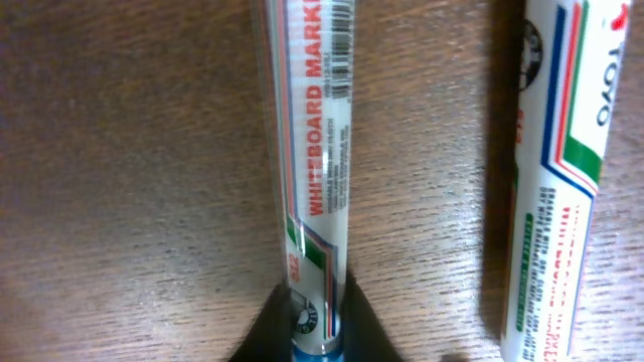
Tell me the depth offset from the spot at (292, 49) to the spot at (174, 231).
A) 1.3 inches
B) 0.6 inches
A)
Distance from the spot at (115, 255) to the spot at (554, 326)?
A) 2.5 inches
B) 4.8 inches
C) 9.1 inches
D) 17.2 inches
B)
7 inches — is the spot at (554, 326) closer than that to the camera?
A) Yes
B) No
A)
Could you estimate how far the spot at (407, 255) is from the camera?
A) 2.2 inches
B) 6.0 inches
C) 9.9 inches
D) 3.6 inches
D)
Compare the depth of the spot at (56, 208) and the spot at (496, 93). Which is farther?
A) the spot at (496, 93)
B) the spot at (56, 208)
B)
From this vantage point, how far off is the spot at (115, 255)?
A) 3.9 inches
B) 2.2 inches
A)
